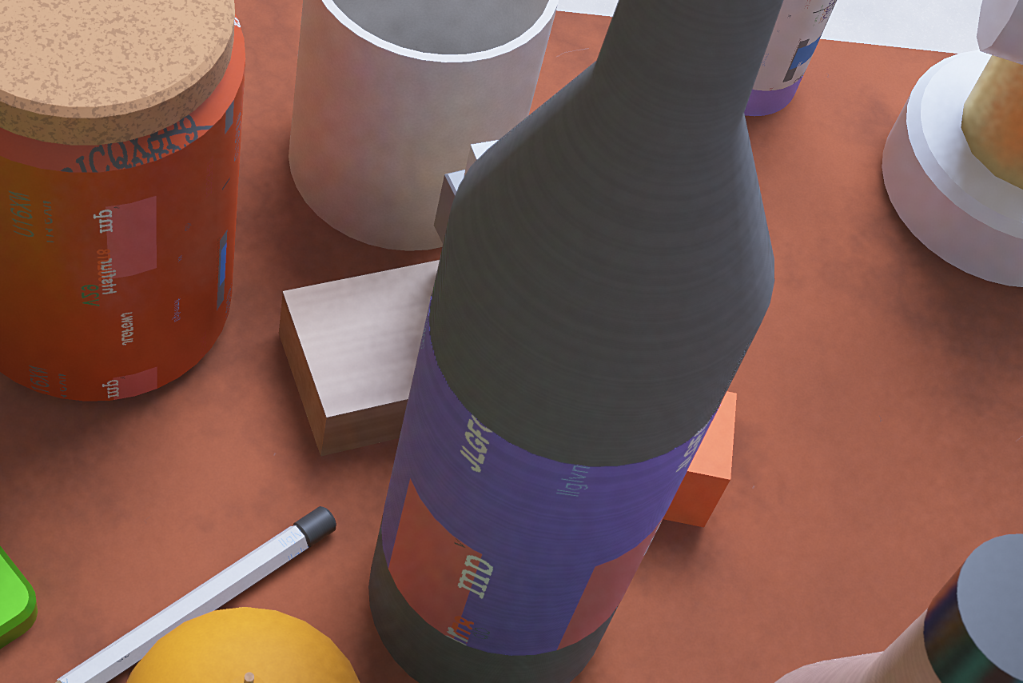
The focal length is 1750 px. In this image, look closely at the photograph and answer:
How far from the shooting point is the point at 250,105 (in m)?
0.646

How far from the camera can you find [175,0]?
477mm

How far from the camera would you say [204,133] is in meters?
0.479

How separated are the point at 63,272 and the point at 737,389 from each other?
237 millimetres

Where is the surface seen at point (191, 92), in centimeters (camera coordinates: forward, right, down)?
(46.7, -8.5, -6.6)

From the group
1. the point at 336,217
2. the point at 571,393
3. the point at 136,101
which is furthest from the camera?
the point at 336,217

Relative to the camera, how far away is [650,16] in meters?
0.326

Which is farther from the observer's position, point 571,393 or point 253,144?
point 253,144

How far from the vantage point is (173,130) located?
18.62 inches

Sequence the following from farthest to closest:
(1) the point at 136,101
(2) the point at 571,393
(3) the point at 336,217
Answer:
(3) the point at 336,217 > (1) the point at 136,101 > (2) the point at 571,393

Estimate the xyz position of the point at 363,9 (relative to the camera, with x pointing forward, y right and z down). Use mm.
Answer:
(625, -53, -118)

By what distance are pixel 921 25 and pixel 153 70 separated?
1330mm

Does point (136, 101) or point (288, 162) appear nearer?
point (136, 101)

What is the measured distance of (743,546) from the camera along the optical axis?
1.896 feet

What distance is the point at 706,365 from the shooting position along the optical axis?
15.13 inches

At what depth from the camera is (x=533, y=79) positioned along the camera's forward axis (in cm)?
58.1

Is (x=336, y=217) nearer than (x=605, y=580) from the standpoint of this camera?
No

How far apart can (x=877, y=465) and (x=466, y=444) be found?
0.751 feet

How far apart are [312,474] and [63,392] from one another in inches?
3.26

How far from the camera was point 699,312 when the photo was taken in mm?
375

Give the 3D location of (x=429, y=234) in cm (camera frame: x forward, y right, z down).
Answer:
(61.6, -2.9, -3.7)

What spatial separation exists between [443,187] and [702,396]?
16.3cm

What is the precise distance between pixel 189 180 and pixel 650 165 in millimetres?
182
